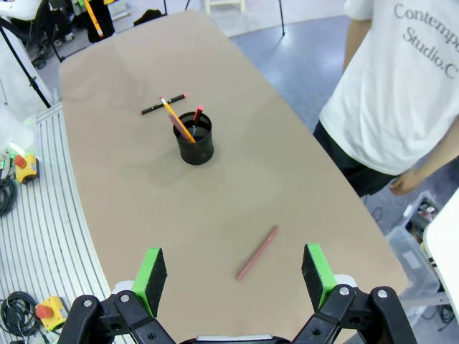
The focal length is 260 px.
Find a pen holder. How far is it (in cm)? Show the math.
Position in the image: (198, 153)
Opposite edges: (190, 112), (195, 164)
Size in the image = sqrt((195 - 190)**2 + (164 - 112)**2) = 52 px
Actual size ~ 12.0 cm
Depth = focal length * actual size / size in the image = 260 * 12.0 / 52 = 60.0 cm
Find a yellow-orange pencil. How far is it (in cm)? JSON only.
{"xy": [190, 136], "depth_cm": 53.8}
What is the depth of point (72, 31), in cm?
232.1
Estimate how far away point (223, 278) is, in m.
0.50
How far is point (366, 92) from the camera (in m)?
0.57
